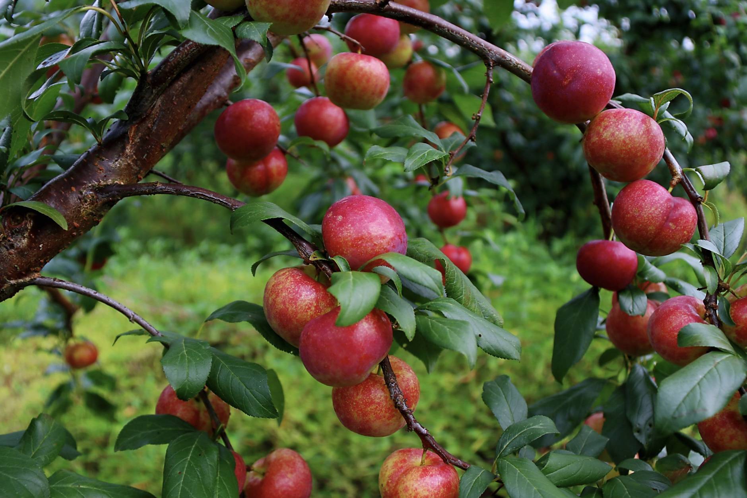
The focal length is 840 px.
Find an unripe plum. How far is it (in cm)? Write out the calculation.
Location: (344, 347)
Opposite edges: (301, 361), (391, 333)
Apparent size = sqrt((391 - 301)^2 + (361 - 333)^2) = 94 px
Physical size ≈ 4.3 cm
Depth = focal length * physical size / apparent size = 840 * 4.3 / 94 = 38.4 cm
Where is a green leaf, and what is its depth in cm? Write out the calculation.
Location: (480, 328)
Opposite edges: (434, 299), (520, 355)
Apparent size = sqrt((520 - 434)^2 + (355 - 299)^2) = 103 px
Physical size ≈ 5.1 cm
Depth = focal length * physical size / apparent size = 840 * 5.1 / 103 = 41.6 cm
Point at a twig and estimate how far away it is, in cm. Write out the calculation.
Location: (95, 296)
Opposite edges: (20, 283), (159, 332)
Apparent size = sqrt((159 - 20)^2 + (332 - 283)^2) = 147 px
Physical size ≈ 8.4 cm
Depth = focal length * physical size / apparent size = 840 * 8.4 / 147 = 48.0 cm
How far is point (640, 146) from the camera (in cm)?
43.8
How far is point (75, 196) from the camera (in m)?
0.46
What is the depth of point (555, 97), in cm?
45.4
